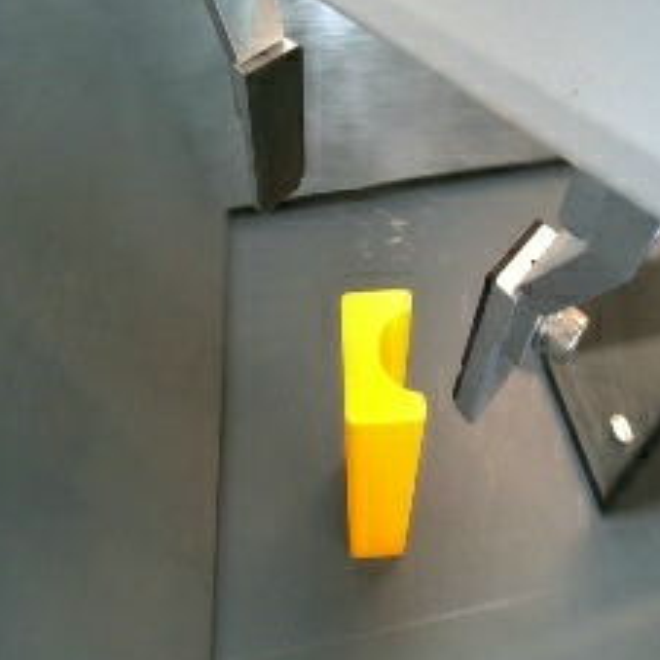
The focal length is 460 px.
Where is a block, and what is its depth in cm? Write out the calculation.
Pixel: (384, 421)
Opposite edges: (344, 424), (423, 422)
Apparent span = √((423 - 344)² + (424 - 422)²) = 79 px
Actual span ≈ 2.8 cm
Distance = focal length · actual span / apparent span = 460 · 2.8 / 79 = 16.3 cm
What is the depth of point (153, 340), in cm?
25.9
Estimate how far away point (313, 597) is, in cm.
23.3
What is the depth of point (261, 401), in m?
0.29
